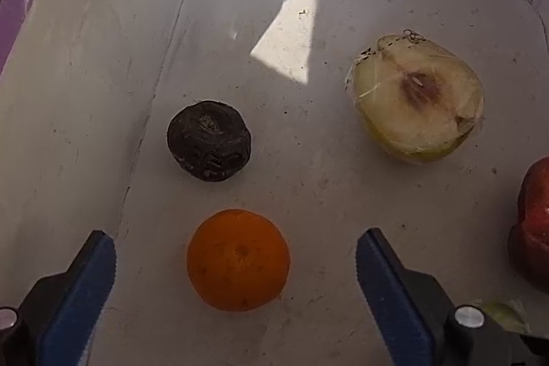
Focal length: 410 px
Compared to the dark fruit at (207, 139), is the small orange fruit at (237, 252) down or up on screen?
Down

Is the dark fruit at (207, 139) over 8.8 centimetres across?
No

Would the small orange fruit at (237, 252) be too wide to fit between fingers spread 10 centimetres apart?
No

